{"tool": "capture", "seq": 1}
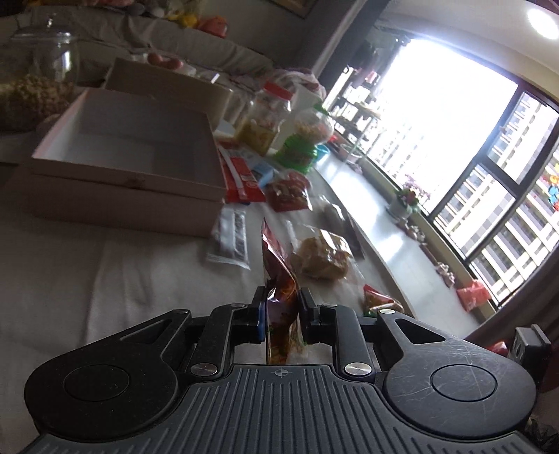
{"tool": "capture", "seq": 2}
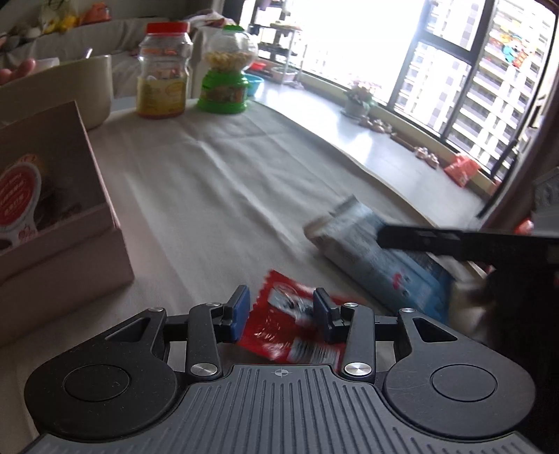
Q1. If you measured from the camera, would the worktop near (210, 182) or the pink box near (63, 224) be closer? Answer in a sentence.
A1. It looks like the pink box is nearer.

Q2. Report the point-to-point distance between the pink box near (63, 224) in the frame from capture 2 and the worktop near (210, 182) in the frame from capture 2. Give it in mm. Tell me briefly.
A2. Straight line: 164 mm.

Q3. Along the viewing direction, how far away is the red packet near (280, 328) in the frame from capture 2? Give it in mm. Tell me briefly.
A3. 140 mm, roughly.

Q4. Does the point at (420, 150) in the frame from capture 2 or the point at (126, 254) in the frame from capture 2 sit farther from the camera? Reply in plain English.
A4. The point at (420, 150) in the frame from capture 2, by depth.

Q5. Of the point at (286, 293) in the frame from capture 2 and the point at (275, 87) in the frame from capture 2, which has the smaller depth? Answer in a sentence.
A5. It's the point at (286, 293) in the frame from capture 2.

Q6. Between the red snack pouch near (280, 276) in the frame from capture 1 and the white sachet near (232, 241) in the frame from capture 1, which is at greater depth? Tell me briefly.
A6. the white sachet

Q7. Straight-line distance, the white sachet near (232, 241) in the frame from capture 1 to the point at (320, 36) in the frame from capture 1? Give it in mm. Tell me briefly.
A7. approx 2181 mm

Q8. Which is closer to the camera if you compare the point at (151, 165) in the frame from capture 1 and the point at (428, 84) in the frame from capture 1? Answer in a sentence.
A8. I'd say the point at (151, 165) in the frame from capture 1.

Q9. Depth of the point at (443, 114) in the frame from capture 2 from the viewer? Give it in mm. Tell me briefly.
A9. About 2035 mm from the camera.

